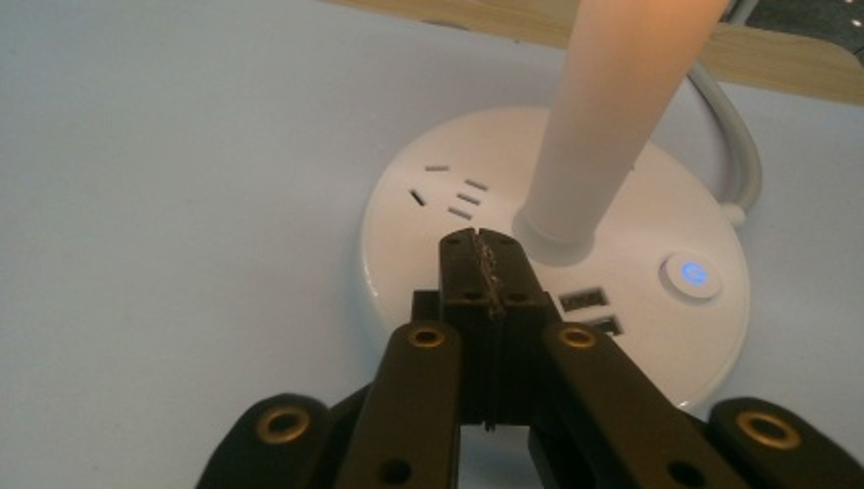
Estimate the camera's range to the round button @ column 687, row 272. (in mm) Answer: approx. 129 millimeters
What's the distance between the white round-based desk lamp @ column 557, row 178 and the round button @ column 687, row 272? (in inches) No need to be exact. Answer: approx. 2 inches
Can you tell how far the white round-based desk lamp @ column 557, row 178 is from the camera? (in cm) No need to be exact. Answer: approx. 11 centimeters
